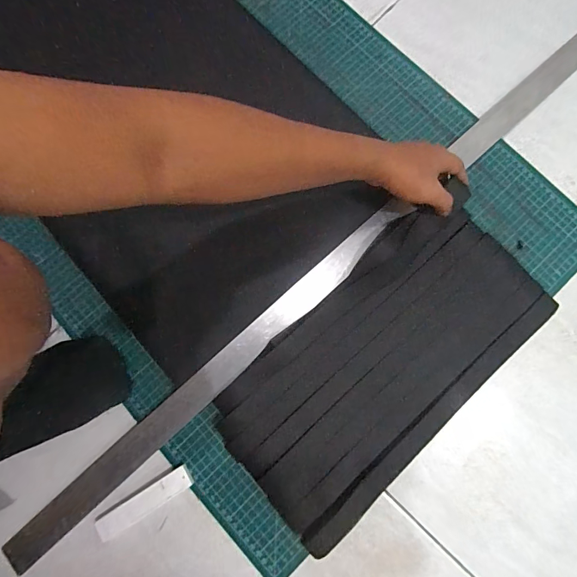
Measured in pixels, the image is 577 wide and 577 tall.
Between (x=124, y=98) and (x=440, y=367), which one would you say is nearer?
(x=124, y=98)

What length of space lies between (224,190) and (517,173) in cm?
41.2

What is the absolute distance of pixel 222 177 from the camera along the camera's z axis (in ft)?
0.998

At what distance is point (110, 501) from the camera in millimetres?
455

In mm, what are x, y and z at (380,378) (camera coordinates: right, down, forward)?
(113, 108, 453)

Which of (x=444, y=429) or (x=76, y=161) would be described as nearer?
(x=76, y=161)

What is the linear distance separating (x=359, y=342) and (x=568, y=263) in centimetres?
29.2

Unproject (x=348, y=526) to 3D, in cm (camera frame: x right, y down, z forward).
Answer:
(6.6, 25.9, 41.7)

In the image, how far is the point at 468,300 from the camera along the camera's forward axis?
0.454m

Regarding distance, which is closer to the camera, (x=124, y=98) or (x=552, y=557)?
(x=124, y=98)

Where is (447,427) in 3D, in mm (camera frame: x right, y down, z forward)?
(193, 166, 448)

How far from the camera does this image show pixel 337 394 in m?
0.454

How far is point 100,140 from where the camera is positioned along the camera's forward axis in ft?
0.751

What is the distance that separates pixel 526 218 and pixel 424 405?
11.09 inches

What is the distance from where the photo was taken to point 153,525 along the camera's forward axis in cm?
45.2

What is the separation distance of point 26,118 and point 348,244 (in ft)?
1.166

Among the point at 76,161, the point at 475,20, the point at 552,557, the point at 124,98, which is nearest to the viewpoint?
the point at 76,161

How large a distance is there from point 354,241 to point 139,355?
308 millimetres

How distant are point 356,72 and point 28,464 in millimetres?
660

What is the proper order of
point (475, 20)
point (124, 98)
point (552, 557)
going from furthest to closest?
point (475, 20)
point (552, 557)
point (124, 98)

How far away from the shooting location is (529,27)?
0.514 metres

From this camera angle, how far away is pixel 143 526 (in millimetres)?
451

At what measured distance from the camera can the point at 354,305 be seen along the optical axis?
1.512 feet
